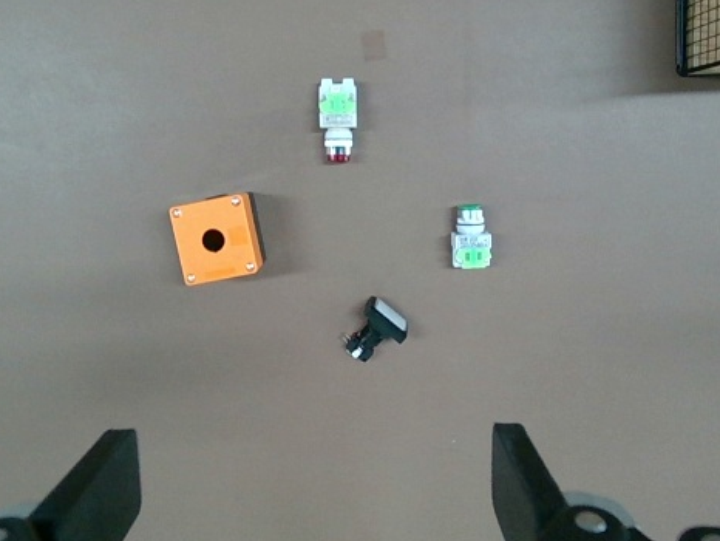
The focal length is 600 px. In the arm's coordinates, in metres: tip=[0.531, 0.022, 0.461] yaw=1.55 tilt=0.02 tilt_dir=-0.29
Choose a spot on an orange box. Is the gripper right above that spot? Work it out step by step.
Orange box: pixel (215, 240)
Spot straight below the gripper: (350, 225)
Offset right in the image ≈ -0.129 m
Offset up in the image ≈ -0.005 m
Image right, in the arm's axes = (cos(yaw), sin(yaw)) = (cos(1.55), sin(1.55)) = (0.021, 1.000)
Image up, in the arm's axes = (-sin(yaw), cos(yaw)) = (-1.000, 0.021)
Move = offset right × image right + offset up × image up = -0.129 × (0.021, 1.000) + (-0.005) × (-1.000, 0.021) = (0.002, -0.129) m
Goal = tip + move = (0.531, 0.022) + (0.002, -0.129) = (0.533, -0.107) m
Length of the move = √(0.002² + (-0.129)²) = 0.129 m
Lined up (within 0.02 m)? 0.129 ≥ 0.02, so no
